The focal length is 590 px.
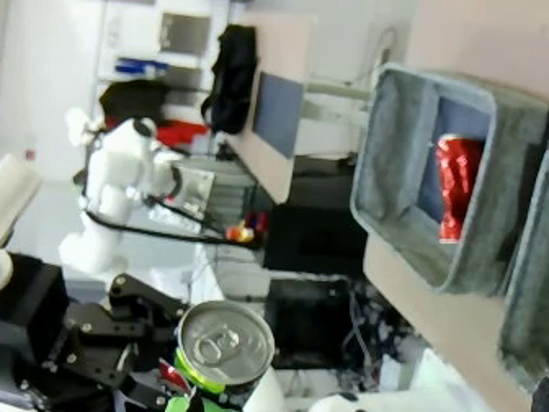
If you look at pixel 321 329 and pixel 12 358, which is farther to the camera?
pixel 321 329

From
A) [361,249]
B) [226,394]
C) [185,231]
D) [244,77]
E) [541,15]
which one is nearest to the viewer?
[226,394]

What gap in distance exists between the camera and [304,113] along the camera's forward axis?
1855 mm

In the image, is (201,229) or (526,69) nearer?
(526,69)

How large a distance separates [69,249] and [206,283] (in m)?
0.81

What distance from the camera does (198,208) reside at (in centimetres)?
209.6

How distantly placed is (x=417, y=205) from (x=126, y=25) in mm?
5125

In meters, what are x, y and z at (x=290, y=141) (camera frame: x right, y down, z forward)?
(0.047, -0.201, 1.870)

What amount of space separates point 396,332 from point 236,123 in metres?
1.17

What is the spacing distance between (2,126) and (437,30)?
5312 millimetres

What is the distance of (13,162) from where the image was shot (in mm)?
296

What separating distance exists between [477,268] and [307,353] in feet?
7.91

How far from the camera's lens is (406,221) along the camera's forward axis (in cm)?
83.9

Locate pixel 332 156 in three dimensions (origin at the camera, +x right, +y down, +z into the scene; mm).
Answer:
(281, -245, 2933)

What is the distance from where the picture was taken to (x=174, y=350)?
33.9 cm

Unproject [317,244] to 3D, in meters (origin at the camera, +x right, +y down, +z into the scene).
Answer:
(0.138, 0.123, 1.925)

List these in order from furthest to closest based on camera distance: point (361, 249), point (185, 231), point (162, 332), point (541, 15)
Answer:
point (185, 231)
point (361, 249)
point (541, 15)
point (162, 332)

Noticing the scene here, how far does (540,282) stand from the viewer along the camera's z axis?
510mm

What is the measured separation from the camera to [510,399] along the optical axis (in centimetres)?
60.4

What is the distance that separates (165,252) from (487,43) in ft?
7.07

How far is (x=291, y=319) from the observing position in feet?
9.43

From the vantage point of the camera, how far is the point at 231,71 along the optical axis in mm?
2312

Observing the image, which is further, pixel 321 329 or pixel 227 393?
pixel 321 329
